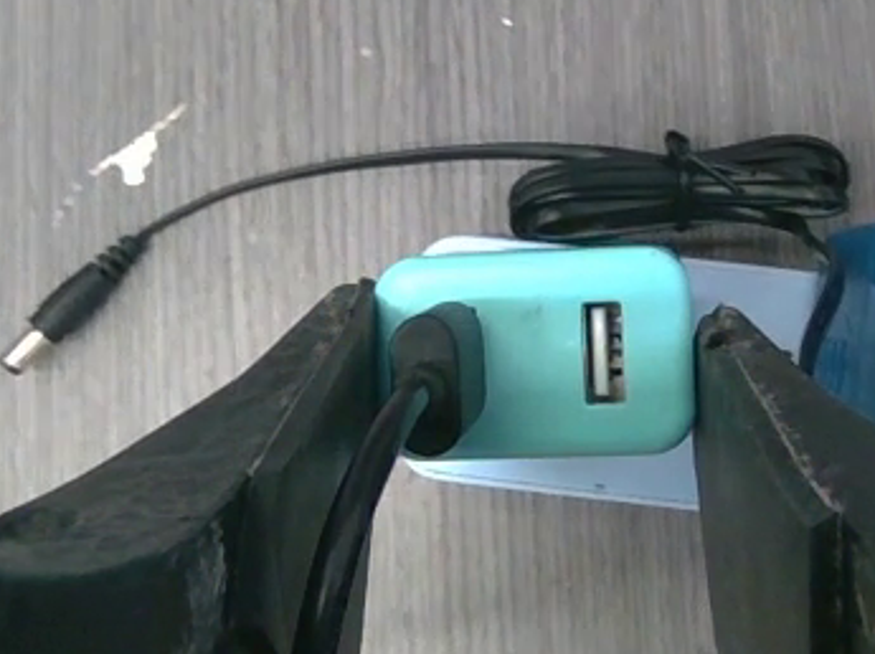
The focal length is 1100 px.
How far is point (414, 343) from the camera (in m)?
0.12
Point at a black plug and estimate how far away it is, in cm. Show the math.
Location: (432, 348)
Opposite edges: (434, 308), (441, 455)
Span in the image = sqrt((441 - 434)**2 + (455 - 308)**2) = 147 px
True span ~ 1.7 cm
Distance = focal length * true span / span in the image = 1100 * 1.7 / 147 = 12.7 cm
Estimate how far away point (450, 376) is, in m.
0.12
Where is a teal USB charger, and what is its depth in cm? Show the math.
Location: (582, 310)
Opposite edges: (532, 252), (540, 457)
Span in the image = sqrt((540 - 532)**2 + (457 - 252)**2) = 205 px
True span ~ 2.5 cm
Distance = focal length * true span / span in the image = 1100 * 2.5 / 205 = 13.4 cm
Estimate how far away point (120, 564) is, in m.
0.06
